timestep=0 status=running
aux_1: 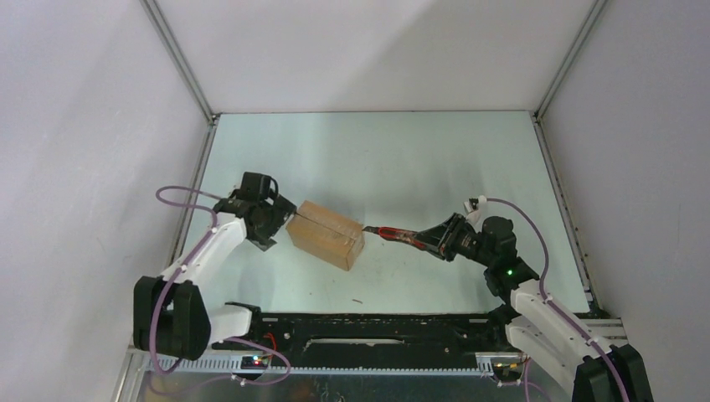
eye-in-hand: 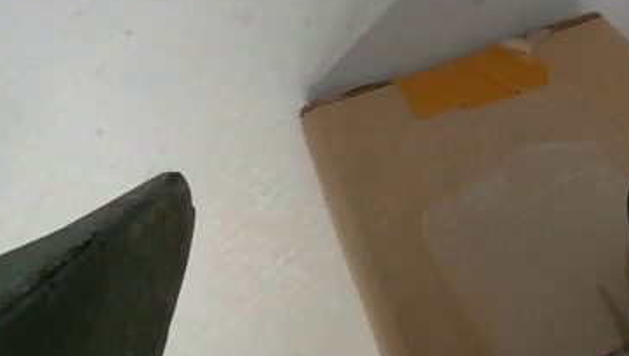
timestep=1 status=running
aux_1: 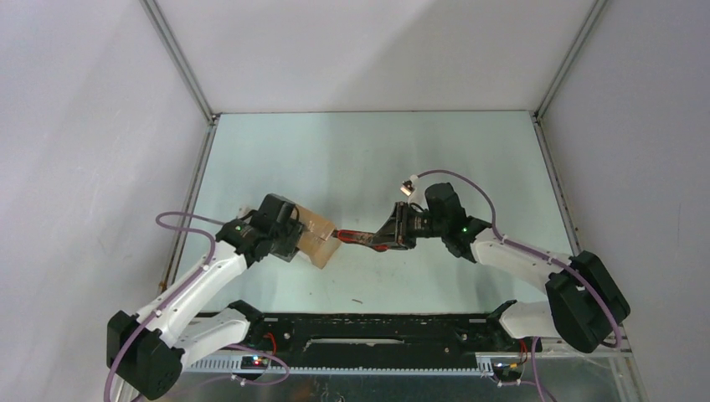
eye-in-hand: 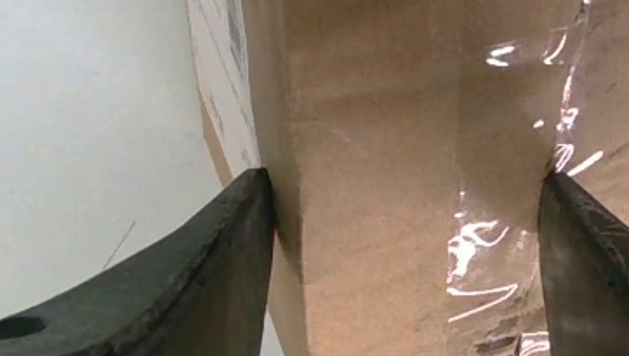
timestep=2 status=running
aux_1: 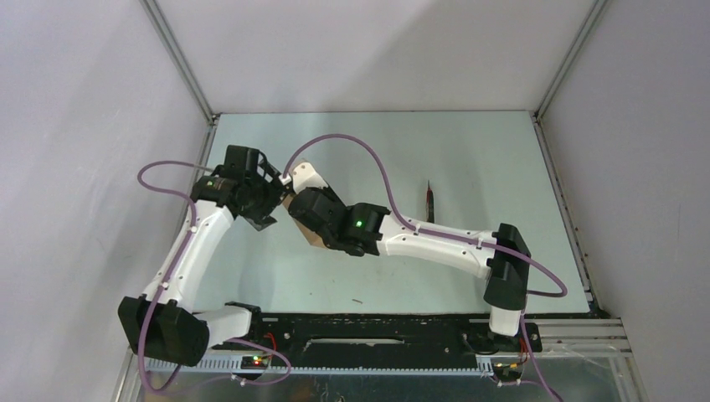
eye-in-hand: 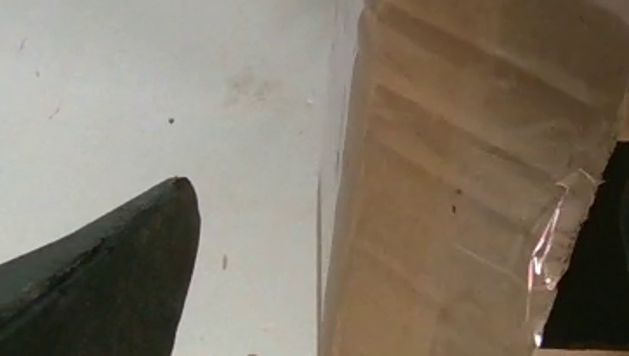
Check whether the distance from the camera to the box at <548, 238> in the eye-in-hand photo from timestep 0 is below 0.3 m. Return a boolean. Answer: true
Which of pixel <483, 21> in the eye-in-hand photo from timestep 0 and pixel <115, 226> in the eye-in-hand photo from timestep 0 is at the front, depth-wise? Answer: pixel <115, 226> in the eye-in-hand photo from timestep 0
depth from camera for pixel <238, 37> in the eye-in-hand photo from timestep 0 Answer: 0.202 m
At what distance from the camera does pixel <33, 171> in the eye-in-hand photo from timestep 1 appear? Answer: 0.240 m
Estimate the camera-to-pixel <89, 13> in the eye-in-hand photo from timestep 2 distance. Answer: 0.285 m
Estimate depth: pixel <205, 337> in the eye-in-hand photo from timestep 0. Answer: 0.266 m
